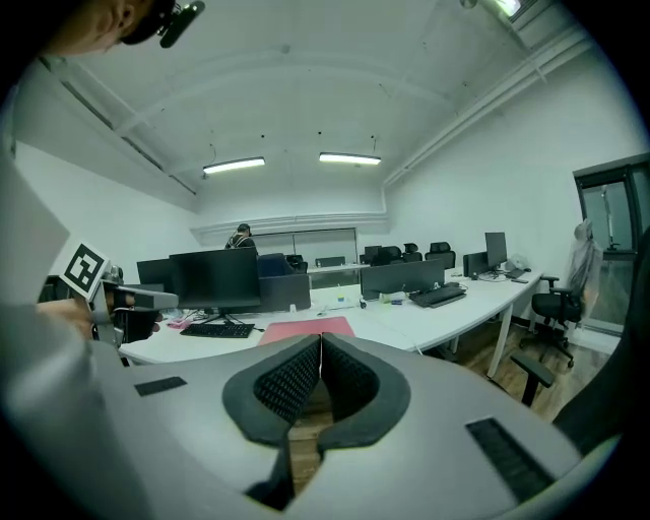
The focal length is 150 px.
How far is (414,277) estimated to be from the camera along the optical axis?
1.099 m

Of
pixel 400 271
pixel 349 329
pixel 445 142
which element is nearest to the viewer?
pixel 349 329

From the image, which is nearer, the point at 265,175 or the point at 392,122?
the point at 392,122

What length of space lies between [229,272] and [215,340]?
0.383 metres

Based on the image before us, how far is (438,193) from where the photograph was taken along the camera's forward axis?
237.6 cm

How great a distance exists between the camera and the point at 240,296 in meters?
0.836

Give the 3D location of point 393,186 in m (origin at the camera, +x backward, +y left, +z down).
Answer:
(-3.715, -1.936, -1.911)

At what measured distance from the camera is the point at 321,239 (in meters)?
4.235

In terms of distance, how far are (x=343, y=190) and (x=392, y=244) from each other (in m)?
2.022

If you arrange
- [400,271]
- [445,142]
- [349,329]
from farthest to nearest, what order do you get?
[445,142], [400,271], [349,329]

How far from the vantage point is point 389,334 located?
2.000 feet

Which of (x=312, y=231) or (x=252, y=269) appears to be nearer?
(x=252, y=269)

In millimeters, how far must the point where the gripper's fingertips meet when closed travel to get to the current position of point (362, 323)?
747

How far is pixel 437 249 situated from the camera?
2137 mm

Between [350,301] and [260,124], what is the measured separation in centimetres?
305.7

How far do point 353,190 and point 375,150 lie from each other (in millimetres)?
1209

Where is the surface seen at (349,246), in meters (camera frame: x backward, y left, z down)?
(-4.325, -0.795, -0.301)

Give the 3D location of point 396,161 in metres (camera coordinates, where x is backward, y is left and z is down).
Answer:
(-3.281, -1.881, -2.397)

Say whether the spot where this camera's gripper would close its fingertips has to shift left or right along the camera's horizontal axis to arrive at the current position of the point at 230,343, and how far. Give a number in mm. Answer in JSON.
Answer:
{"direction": "left", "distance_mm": 426}

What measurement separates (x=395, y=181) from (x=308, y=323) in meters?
4.180

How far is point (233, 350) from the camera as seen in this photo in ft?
1.793

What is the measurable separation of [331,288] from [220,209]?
383.5cm

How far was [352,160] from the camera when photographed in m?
2.538

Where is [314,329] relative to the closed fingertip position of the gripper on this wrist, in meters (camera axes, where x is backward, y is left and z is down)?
(-0.629, 0.033, 0.319)

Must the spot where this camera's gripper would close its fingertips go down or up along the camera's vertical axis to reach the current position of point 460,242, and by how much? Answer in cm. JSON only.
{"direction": "up", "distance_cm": 29.9}

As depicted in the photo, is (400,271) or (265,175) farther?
(265,175)

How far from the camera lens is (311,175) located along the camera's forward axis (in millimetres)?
3824
